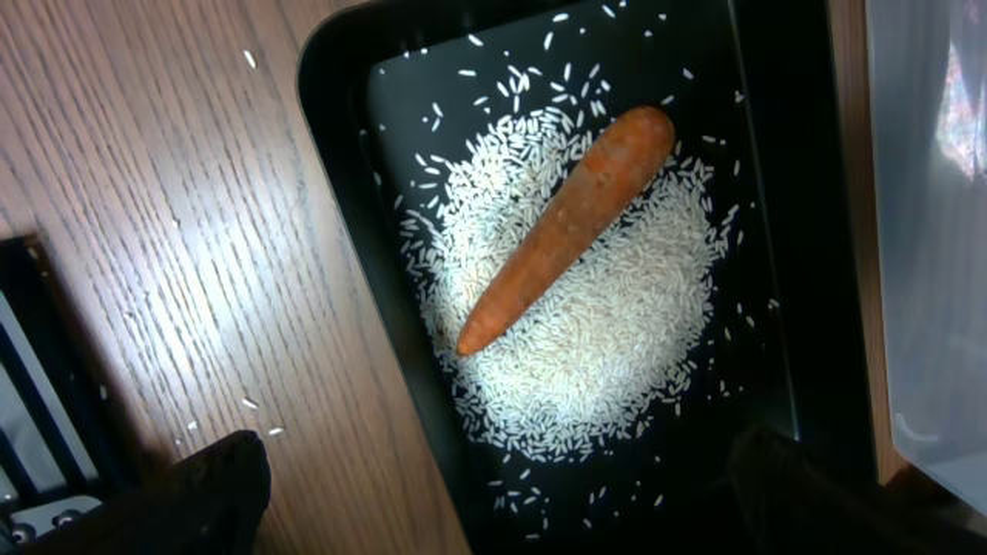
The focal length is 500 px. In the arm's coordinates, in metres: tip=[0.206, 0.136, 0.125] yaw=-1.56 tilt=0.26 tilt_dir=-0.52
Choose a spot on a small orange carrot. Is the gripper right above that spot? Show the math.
Small orange carrot: at (563, 232)
Going straight down, the gripper lands at: (455, 285)
Offset right in the picture ≈ 0.041 m
Offset up in the picture ≈ 0.027 m
Picture right, in the arm's axes = (cos(yaw), sin(yaw)) = (cos(-1.56), sin(-1.56)) = (0.011, -1.000)
Picture up, in the arm's axes = (-sin(yaw), cos(yaw)) = (1.000, 0.011)
Move = offset right · picture right + offset up · picture up = 0.041 · (0.011, -1.000) + 0.027 · (1.000, 0.011) = (0.027, -0.041) m
Goal = tip + move = (0.206, 0.136) + (0.027, -0.041) = (0.233, 0.095) m
Length of the move = √(0.027² + (-0.041)²) = 0.049 m
Lined up (within 0.02 m)? 0.049 ≥ 0.02, so no
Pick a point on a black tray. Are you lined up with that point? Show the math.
Black tray: at (779, 309)
Going straight down, the gripper lands at: (455, 285)
Offset right in the picture ≈ 0.159 m
Offset up in the picture ≈ -0.016 m
Picture right, in the arm's axes = (cos(yaw), sin(yaw)) = (cos(-1.56), sin(-1.56)) = (0.011, -1.000)
Picture up, in the arm's axes = (-sin(yaw), cos(yaw)) = (1.000, 0.011)
Move = offset right · picture right + offset up · picture up = 0.159 · (0.011, -1.000) + (-0.016) · (1.000, 0.011) = (-0.014, -0.159) m
Goal = tip + move = (0.206, 0.136) + (-0.014, -0.159) = (0.192, -0.023) m
Length of the move = √((-0.014)² + (-0.159)²) = 0.160 m
Lined up (within 0.02 m)? 0.160 ≥ 0.02, so no
